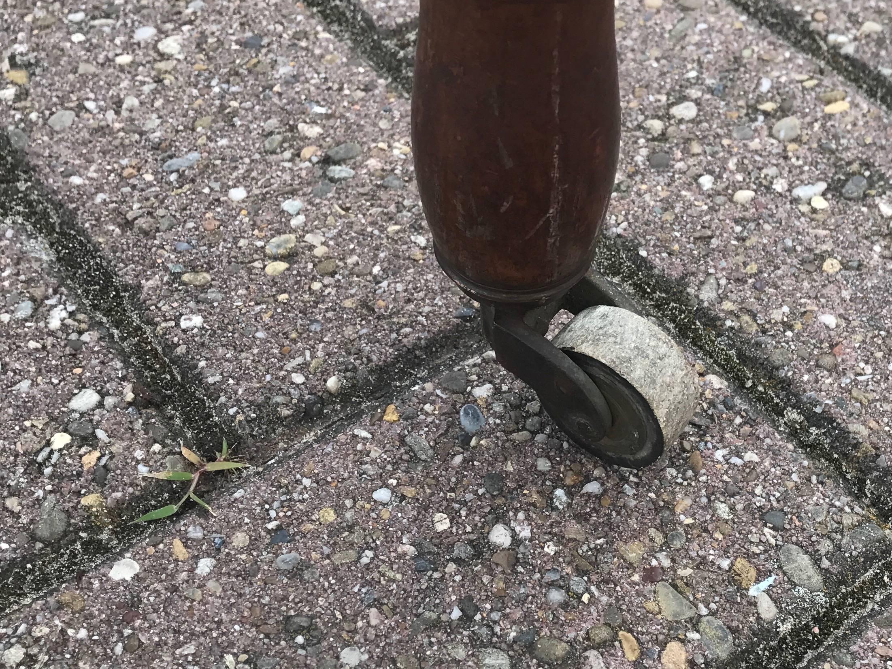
lens-to-concrete paver brick near (848,241) distance ... 47.7 centimetres
